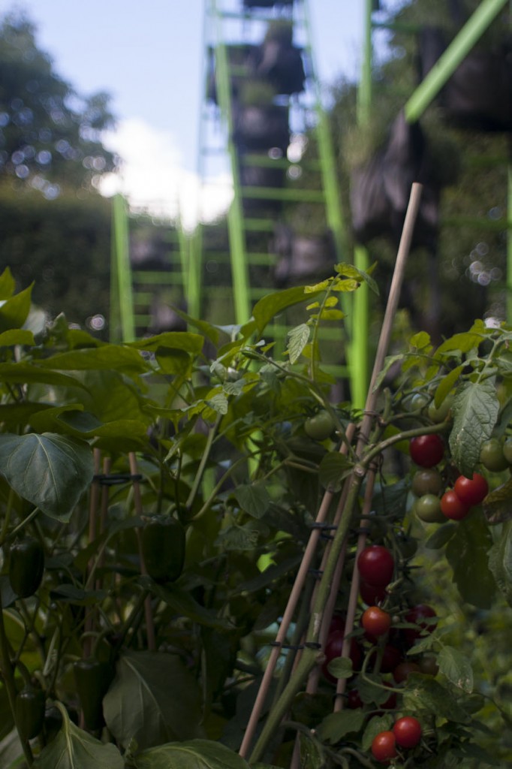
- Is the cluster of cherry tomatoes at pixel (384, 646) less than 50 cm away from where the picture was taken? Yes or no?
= no
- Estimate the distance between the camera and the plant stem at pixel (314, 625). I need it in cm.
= 91.3
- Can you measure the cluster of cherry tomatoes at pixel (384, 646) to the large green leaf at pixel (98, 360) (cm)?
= 30.6
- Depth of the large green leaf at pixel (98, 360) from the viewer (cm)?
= 96.1
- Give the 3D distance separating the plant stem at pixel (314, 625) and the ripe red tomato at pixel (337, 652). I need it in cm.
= 5.6
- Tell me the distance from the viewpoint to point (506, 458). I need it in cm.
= 87.2
